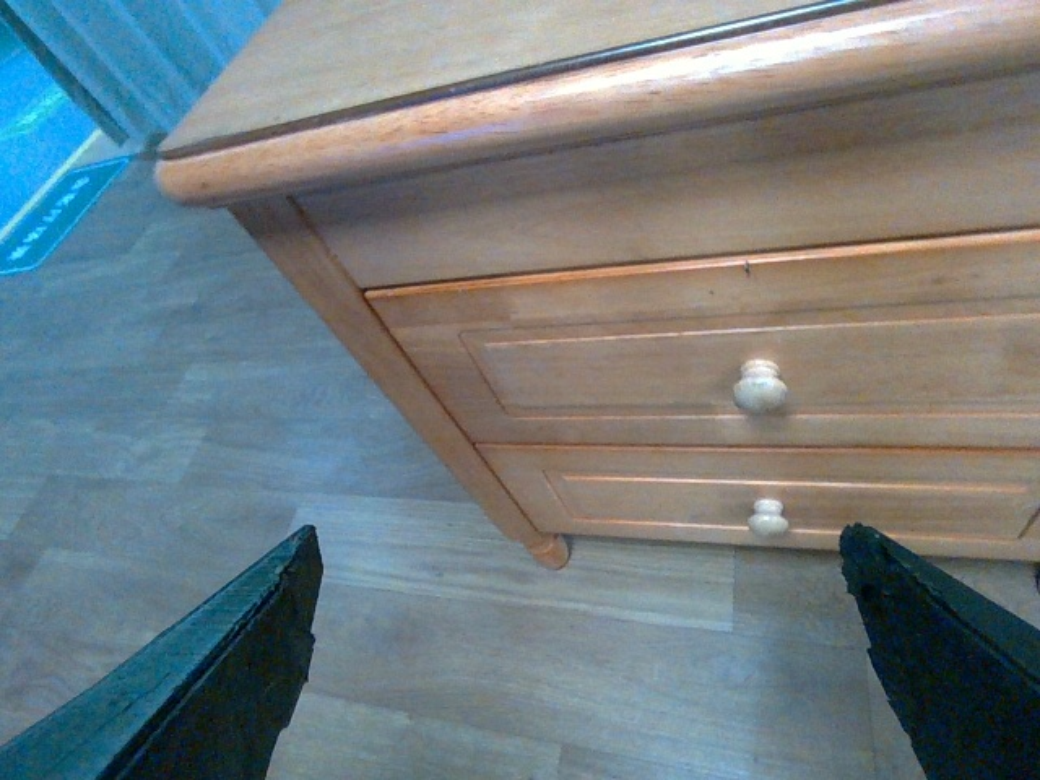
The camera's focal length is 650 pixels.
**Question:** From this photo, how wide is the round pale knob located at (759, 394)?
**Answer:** The round pale knob located at (759, 394) is approximately 2.3 cm in width.

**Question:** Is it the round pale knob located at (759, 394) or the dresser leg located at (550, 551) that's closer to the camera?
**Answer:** Comparing how far the round pale knob located at (759, 394) and the dresser leg located at (550, 551) are from the camera, the nearer is the round pale knob.

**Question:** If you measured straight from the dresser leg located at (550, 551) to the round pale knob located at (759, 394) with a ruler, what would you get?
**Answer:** The dresser leg located at (550, 551) and the round pale knob located at (759, 394) are 36.1 cm apart.

